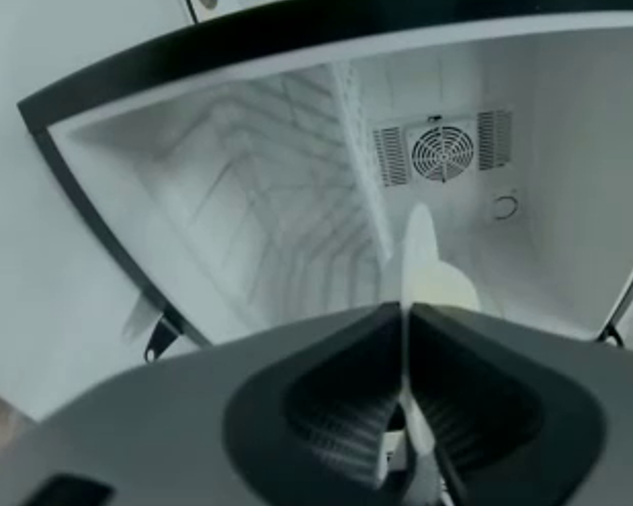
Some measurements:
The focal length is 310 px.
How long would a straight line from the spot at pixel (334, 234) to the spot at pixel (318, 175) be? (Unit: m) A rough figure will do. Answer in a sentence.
The spot at pixel (334, 234) and the spot at pixel (318, 175) sit about 0.11 meters from each other.
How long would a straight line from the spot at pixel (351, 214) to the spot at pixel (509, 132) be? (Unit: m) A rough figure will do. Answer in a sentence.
The spot at pixel (351, 214) and the spot at pixel (509, 132) sit about 0.24 meters from each other.
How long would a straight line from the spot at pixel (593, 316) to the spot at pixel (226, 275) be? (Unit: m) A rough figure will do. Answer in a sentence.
The spot at pixel (593, 316) and the spot at pixel (226, 275) sit about 0.42 meters from each other.
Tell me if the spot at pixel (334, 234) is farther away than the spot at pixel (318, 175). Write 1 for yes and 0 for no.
1
